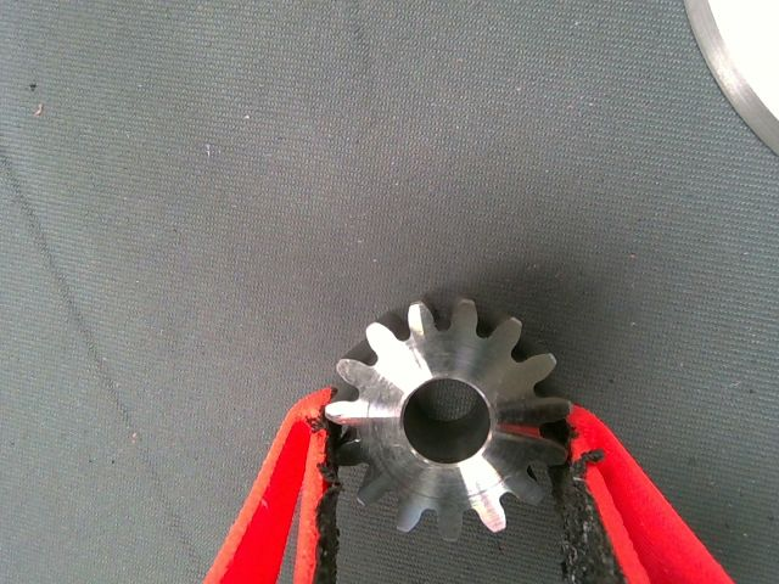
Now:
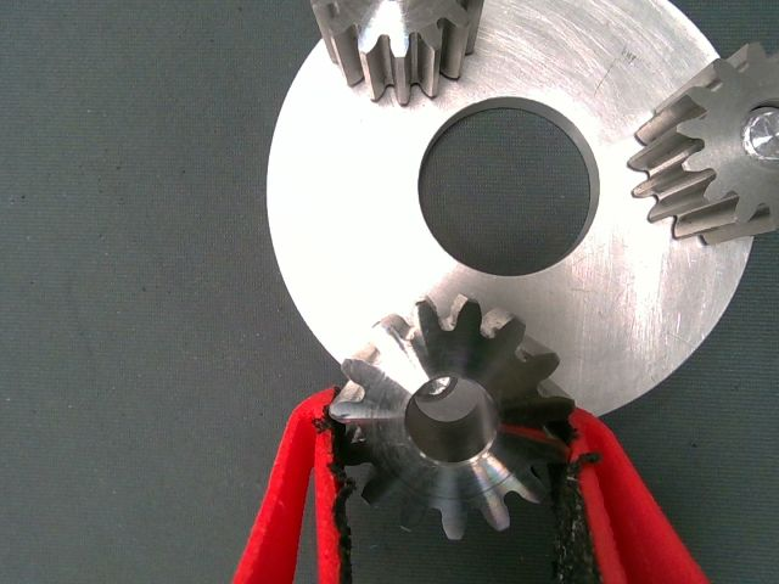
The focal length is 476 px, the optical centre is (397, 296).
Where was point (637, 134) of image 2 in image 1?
out of view
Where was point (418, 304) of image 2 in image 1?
moved
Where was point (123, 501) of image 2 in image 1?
[371, 284]
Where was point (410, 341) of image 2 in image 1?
moved
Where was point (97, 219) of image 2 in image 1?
out of view
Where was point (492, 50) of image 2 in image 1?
out of view
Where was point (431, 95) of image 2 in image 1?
out of view
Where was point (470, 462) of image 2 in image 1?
moved
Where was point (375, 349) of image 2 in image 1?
moved
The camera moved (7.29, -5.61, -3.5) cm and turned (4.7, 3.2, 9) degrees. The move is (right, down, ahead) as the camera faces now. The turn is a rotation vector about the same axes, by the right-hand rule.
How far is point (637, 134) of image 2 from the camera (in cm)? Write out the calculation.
In image 1: out of view, so can't triangulate
Depth ≈ 13.2 cm
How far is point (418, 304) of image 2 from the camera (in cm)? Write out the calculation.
In image 1: it moved, so can't triangulate
Depth ≈ 8.5 cm
